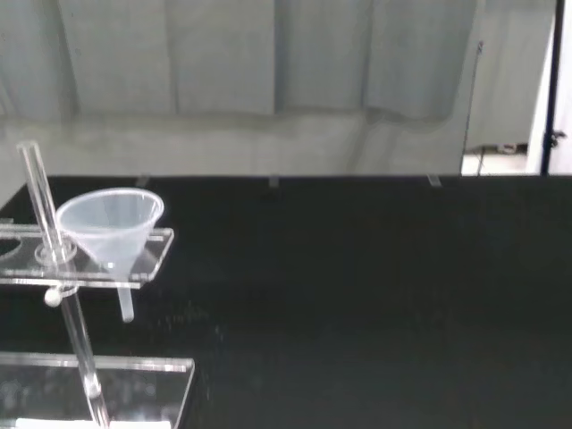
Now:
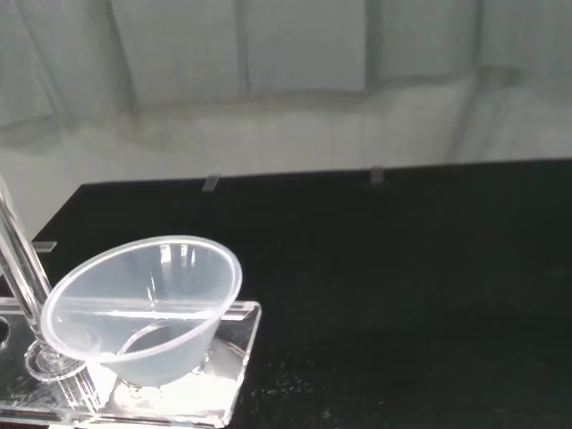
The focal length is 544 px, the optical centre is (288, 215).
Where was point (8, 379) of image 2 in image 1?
[26, 260]
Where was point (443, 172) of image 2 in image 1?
[322, 180]
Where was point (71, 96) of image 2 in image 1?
[21, 100]
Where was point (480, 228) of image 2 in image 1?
[339, 219]
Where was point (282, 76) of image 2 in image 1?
[207, 98]
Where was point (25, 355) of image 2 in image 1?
[34, 251]
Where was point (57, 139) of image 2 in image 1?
[4, 137]
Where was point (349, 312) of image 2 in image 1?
[239, 269]
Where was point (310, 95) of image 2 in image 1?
[229, 115]
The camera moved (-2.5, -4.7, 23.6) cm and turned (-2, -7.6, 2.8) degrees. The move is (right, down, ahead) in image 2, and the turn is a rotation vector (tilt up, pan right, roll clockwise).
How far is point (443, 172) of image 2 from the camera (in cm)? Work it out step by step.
In image 1: (322, 180)
Lens distortion: small
Corrected for the turn = (322, 180) rotated by (2, 7.6, -2.8) degrees = (393, 157)
Disparity in x = 393 − 443 = -50 px
Pixels from centre = 393 − 288 = 105 px
Depth = (focal length × move right − pixels from centre × move ahead) / disparity = (544 × (-2.5) − 105 × 23.6) / (-50) = (-1360 − 2478) / (-50) = -3838 / (-50) = 76.8 cm
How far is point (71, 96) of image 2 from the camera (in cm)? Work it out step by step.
In image 1: (21, 100)
Lens distortion: small
Corrected for the turn = (21, 100) rotated by (2, 7.6, -2.8) degrees = (99, 98)
Disparity in x = 99 − 71 = 28 px
Pixels from centre = 99 − 288 = -189 px
Depth = (focal length × move right − pixels from centre × move ahead) / disparity = (544 × (-2.5) − (-189) × 23.6) / 28 = (-1360 − (-4460.4)) / 28 = 3100.4 / 28 = 110.7 cm
